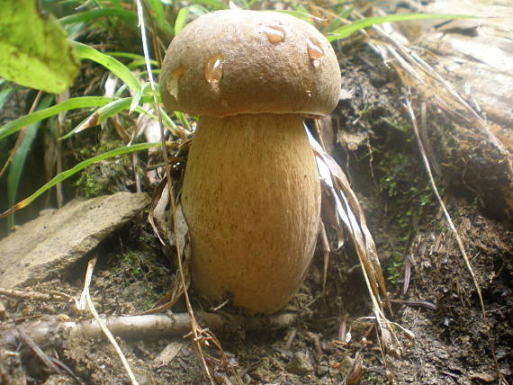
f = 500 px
The estimated length of the brown mushroom cap at pixel (250, 66) is 6.3 cm.
Measured end to end, the water droplet on cap at pixel (314, 51) is approximately 1.2 cm.
Comparing the mushroom at pixel (251, 150) with the mushroom stem at pixel (252, 209) by longest dimension, the larger is the mushroom.
From the mushroom stem at pixel (252, 209) to the mushroom at pixel (251, 150) it is 2.3 cm.
